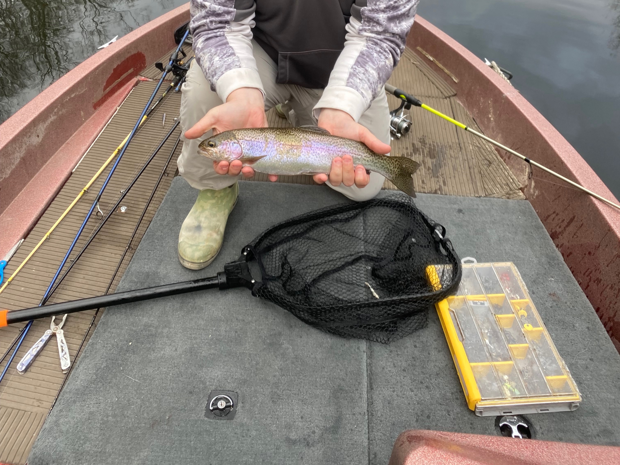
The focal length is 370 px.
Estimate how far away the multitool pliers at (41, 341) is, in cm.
201.6
